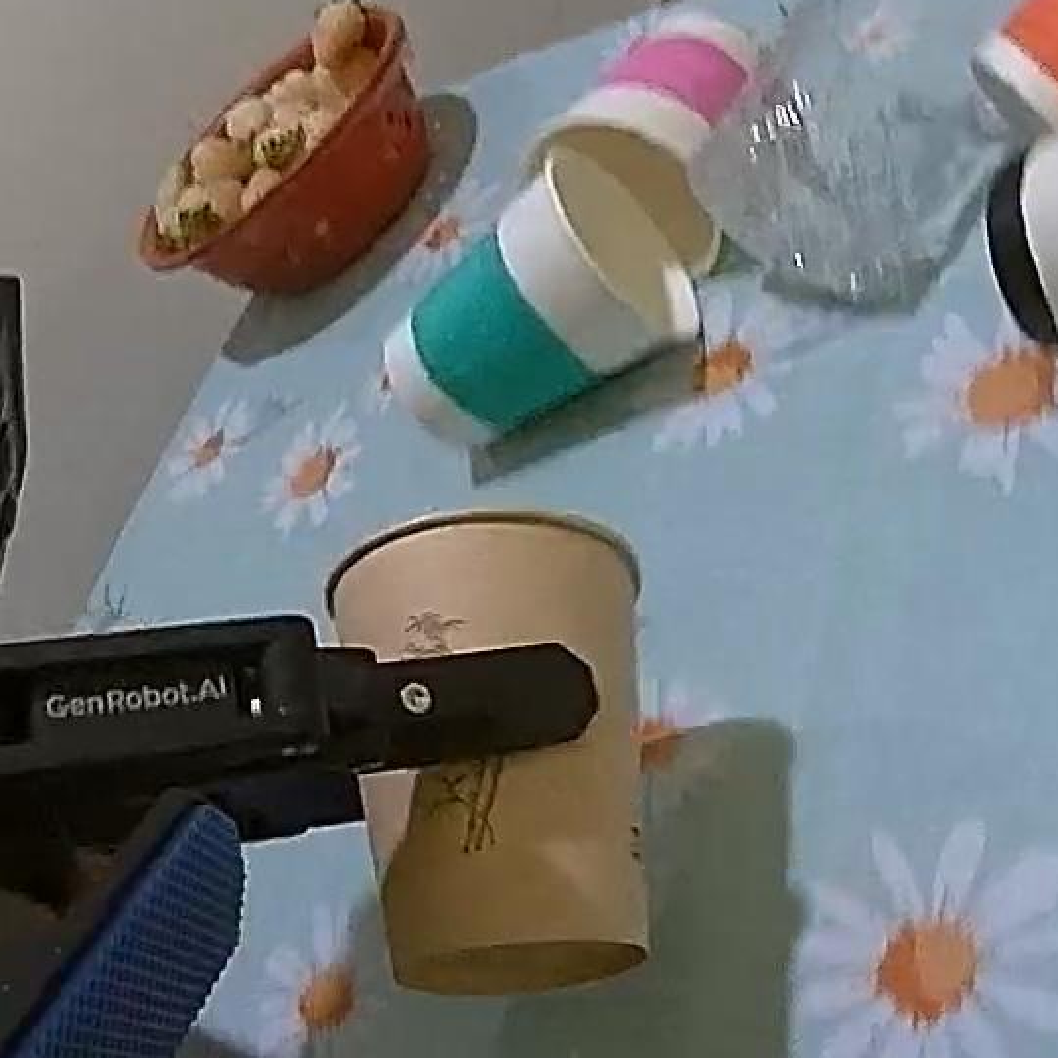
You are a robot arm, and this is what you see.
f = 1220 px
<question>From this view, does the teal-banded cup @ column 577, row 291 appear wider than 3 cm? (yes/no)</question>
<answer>yes</answer>
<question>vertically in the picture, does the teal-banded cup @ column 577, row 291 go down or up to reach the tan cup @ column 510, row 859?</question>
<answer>down</answer>
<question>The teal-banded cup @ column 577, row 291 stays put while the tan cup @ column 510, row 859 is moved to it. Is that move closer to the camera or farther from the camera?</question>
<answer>farther</answer>
